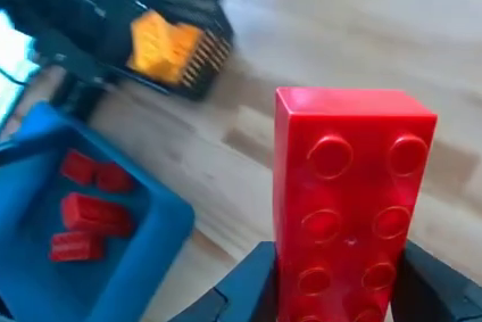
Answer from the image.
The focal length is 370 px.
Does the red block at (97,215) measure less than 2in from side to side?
yes

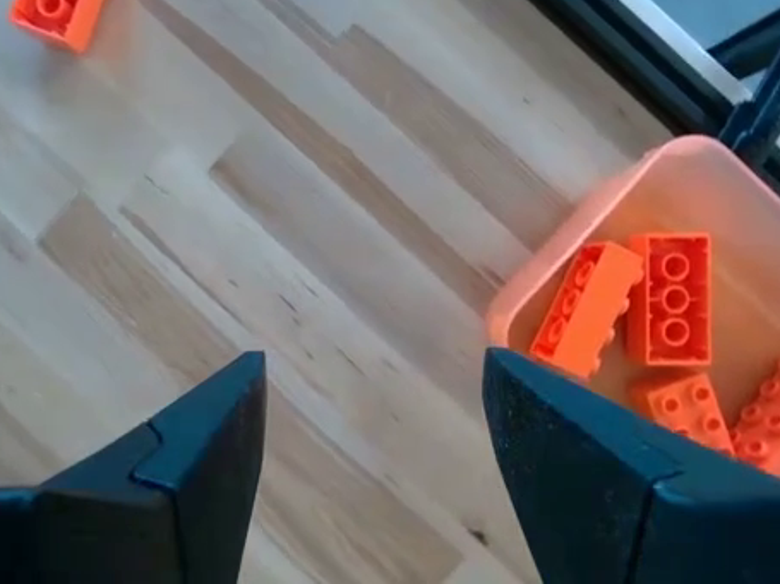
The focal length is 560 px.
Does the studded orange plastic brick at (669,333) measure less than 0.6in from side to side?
no

